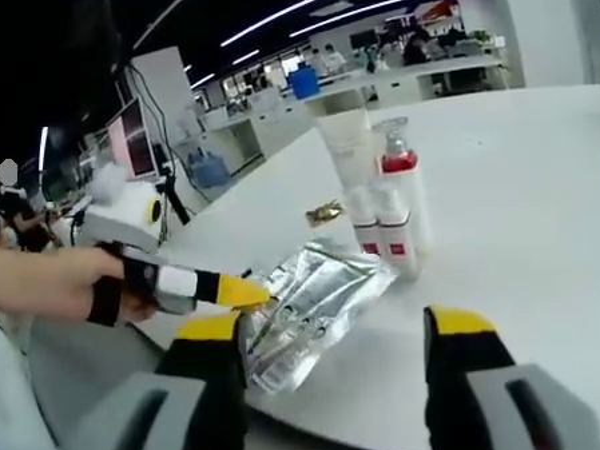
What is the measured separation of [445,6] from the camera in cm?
346.7

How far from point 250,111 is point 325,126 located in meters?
3.331

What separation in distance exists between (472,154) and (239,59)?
229.37 inches

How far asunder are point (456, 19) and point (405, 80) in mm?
3518

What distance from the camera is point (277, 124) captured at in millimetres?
2959

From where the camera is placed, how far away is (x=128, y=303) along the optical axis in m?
0.223

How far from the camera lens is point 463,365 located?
2.39 inches

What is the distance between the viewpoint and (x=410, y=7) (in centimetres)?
378.6

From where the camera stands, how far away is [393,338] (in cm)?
24.4

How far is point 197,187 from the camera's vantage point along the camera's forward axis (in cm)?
372.6

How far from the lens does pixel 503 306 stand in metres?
0.209

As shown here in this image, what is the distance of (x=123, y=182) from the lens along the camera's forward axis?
22.0cm

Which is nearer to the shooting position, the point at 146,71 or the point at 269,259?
the point at 269,259

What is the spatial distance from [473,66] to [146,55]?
15.800ft

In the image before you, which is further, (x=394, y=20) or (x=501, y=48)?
(x=394, y=20)

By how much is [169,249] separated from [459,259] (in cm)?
60.5

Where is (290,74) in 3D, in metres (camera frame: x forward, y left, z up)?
(2.872, 0.144, 1.707)

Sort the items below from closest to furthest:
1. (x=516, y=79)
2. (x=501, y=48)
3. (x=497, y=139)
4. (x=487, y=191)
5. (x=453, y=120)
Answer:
1. (x=487, y=191)
2. (x=497, y=139)
3. (x=453, y=120)
4. (x=516, y=79)
5. (x=501, y=48)

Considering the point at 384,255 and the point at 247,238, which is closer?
the point at 384,255

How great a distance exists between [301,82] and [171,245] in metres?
2.763

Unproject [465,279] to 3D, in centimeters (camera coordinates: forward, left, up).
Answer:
(26.0, -17.4, -6.4)

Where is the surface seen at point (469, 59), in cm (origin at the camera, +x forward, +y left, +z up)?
(213.6, -173.7, 169.0)

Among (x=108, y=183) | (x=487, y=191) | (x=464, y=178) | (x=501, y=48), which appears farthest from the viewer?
(x=501, y=48)
